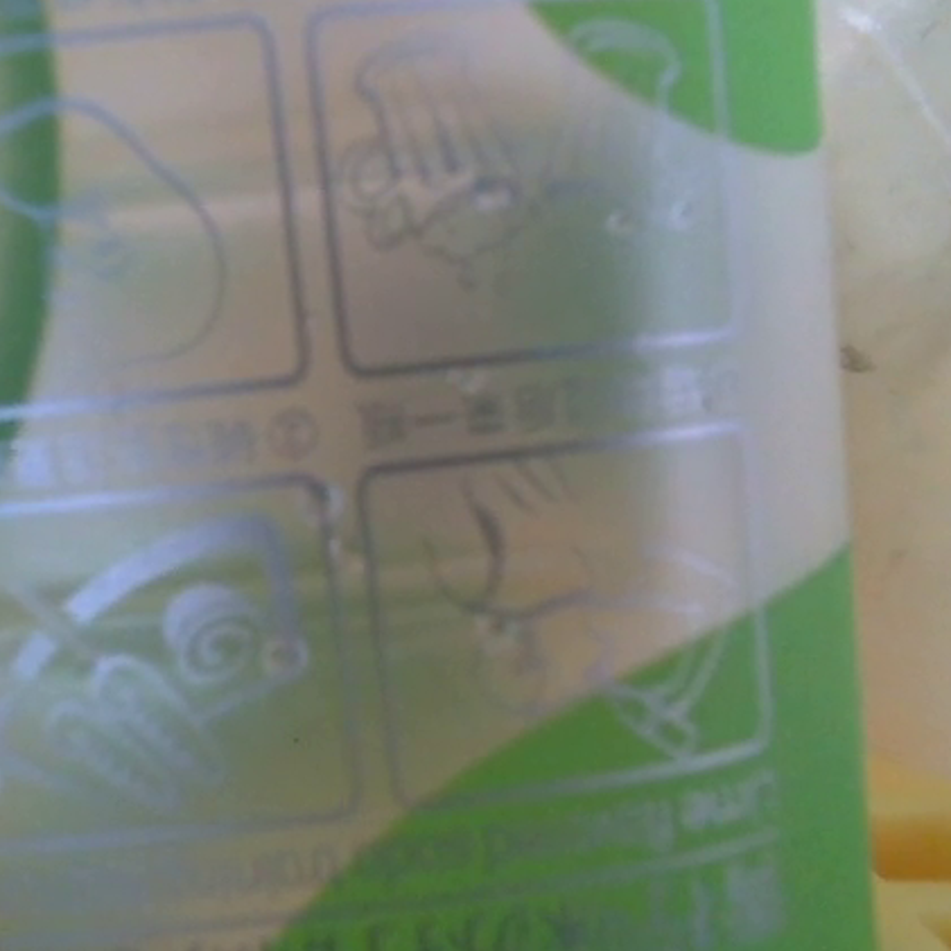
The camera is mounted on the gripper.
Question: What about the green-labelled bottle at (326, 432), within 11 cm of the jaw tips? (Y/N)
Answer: Y

